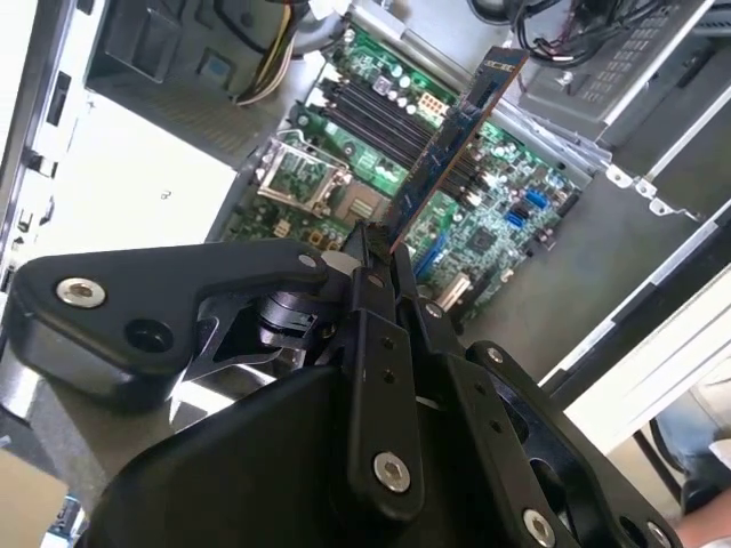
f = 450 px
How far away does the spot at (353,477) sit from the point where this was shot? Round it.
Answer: approx. 6 centimeters
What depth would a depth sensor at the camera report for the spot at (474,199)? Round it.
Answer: approx. 38 centimeters
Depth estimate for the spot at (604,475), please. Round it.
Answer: approx. 9 centimeters
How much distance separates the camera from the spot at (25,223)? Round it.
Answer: approx. 24 centimeters
